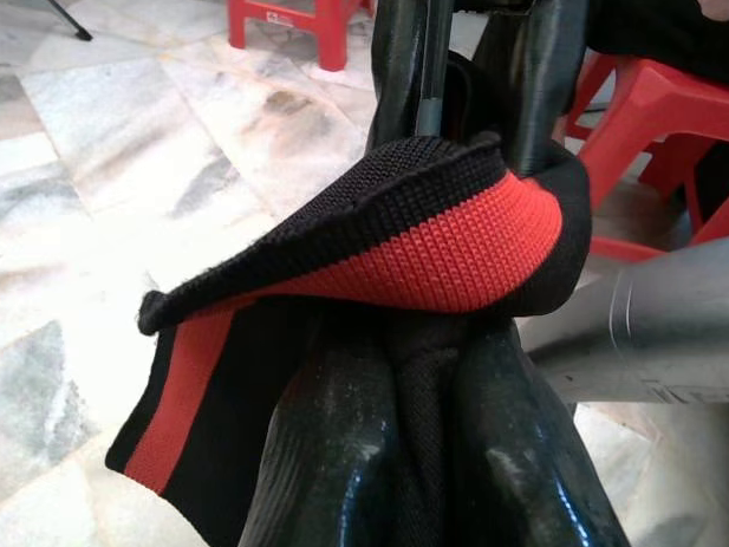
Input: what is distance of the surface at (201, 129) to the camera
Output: It's 106.5 cm away.
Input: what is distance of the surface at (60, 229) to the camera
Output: It's 89.5 cm away.
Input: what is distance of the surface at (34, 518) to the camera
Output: It's 65.0 cm away.
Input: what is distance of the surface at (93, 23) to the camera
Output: It's 121.6 cm away.
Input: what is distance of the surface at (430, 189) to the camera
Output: It's 5.7 cm away.
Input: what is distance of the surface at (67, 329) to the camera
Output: It's 79.8 cm away.
